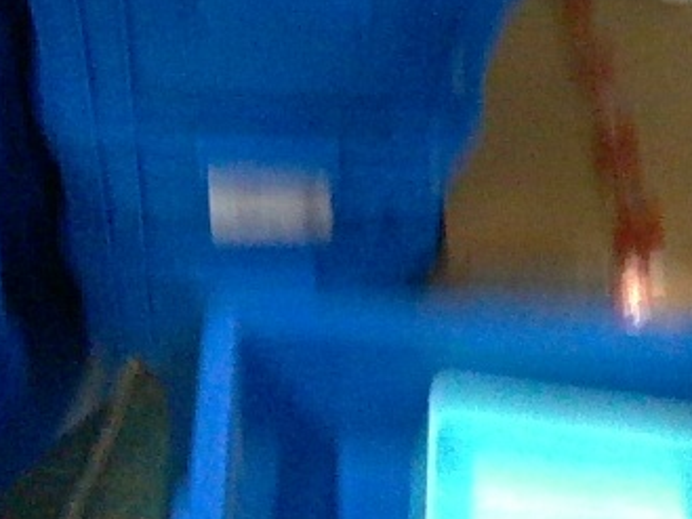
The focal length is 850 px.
### Which is nearer to the camera, would you say: point (175, 150) or point (636, 196)?
point (175, 150)

### What's the camera's distance to point (545, 461) (cm)?
59.0

### For this image, determine the depth of point (146, 141). Give it in cm.
60.0

